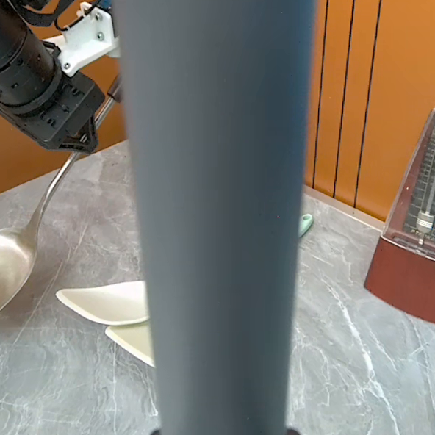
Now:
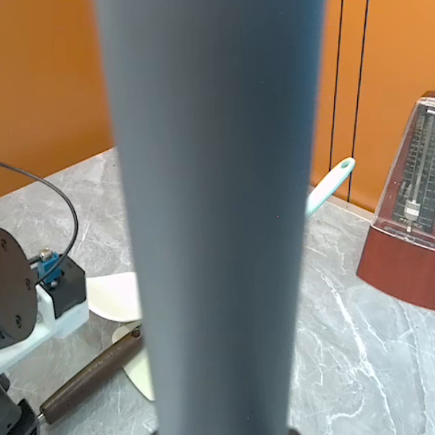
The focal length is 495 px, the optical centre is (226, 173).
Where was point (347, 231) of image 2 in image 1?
[355, 240]
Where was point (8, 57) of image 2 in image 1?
hidden
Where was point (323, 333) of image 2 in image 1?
[330, 349]
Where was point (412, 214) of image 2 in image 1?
[425, 226]
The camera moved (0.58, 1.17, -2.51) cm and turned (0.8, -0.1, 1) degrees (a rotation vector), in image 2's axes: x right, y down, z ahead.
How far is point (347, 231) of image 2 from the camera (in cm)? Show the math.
Match in image 1: (355, 240)
Lens distortion: small, but non-square pixels can throw off triangulation
Estimated depth ≈ 64.5 cm
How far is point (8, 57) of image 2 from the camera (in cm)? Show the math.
Match in image 1: hidden, so can't triangulate
Estimated depth ≈ 74.2 cm
